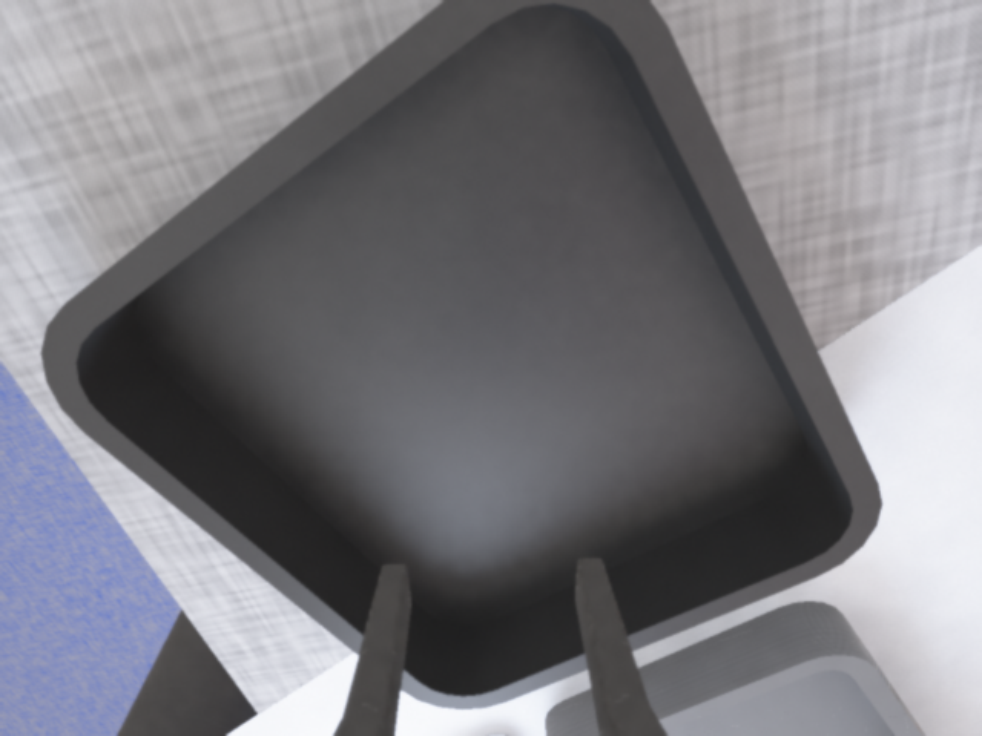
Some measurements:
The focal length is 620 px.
How much should the hand move in the plane at right angles to the fingers to point right at the tray seen at (482, 354)?
0.1 cm to the left / 1.9 cm up.
How far do I need to slide sideways to line up with the spot at pixel (43, 387)?
11.8 cm to the left.
Where's the spot at pixel (692, 379) relative to you, gripper frame, all three ways?
5.3 cm to the right / 1.2 cm up / 5.6 cm forward.
With 10 cm more along my pointing direction, would I still be short of the tray seen at (482, 354)?
No.
Determine the axial distance between the fingertips and the spot at pixel (43, 387).
6.2 cm.
